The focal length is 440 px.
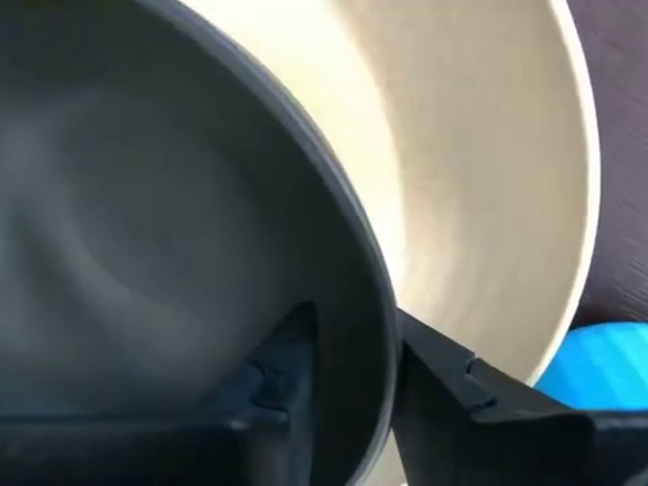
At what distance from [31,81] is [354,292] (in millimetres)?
99

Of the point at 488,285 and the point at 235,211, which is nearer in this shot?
the point at 235,211

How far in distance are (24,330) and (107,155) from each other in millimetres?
65

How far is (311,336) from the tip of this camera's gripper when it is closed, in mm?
26

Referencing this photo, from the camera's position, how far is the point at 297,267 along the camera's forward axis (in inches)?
4.52

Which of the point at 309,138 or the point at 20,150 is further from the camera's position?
the point at 20,150

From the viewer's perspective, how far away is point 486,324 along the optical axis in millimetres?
150

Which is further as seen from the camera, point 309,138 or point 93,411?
point 93,411

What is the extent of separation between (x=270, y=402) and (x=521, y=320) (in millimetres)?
110

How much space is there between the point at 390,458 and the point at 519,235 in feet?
0.327

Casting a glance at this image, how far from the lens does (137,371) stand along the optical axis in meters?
0.139

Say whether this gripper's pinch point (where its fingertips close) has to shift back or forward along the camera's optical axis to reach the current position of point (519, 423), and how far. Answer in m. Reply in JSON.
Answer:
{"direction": "back", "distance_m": 0.062}

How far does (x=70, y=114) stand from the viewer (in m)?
0.117

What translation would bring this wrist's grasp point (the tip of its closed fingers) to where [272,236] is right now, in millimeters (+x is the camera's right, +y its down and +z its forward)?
(-21, -20, 10)

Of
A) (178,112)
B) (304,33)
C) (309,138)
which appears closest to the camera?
(309,138)

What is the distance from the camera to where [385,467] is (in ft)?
0.572

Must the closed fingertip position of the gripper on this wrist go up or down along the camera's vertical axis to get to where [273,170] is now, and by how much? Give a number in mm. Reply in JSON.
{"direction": "up", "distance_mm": 37}

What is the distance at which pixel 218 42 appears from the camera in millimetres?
85

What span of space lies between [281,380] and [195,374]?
0.080 m

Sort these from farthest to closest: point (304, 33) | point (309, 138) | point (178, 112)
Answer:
1. point (304, 33)
2. point (178, 112)
3. point (309, 138)

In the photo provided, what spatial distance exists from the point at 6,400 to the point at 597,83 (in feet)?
0.674

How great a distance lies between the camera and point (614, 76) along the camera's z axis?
13.0cm

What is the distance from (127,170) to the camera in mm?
125

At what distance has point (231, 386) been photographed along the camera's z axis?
65mm

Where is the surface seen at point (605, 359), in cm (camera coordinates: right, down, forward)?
(8.9, 3.7, 14.1)

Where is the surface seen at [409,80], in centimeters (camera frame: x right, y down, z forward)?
(2.5, -4.9, 13.2)

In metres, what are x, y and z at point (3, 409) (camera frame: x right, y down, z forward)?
(-0.100, 0.052, 0.132)
